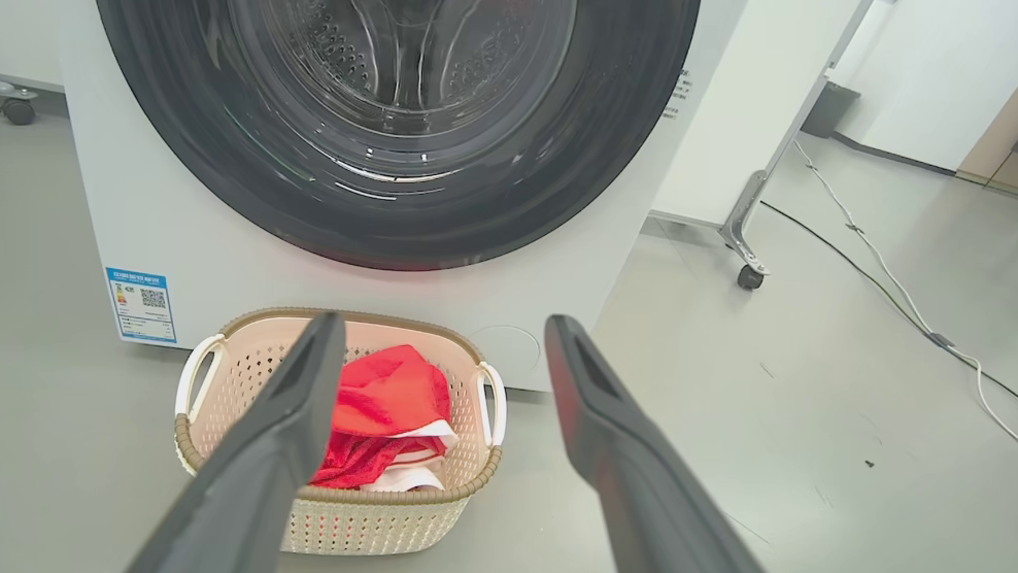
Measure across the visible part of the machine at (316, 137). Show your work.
True size ~ 59.8 cm
Edges: (74, 137), (680, 137)
Apparent size = 680 - 74 = 606 px
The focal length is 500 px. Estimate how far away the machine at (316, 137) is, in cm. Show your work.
Distance from the camera = focal length * true size / apparent size = 500 * 59.8 / 606 = 49.3 cm
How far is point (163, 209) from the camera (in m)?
0.528
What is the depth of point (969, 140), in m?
2.666
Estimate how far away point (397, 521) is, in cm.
44.2
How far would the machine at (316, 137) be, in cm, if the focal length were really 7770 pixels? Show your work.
Distance from the camera = focal length * true size / apparent size = 7770 * 59.8 / 606 = 766.7 cm
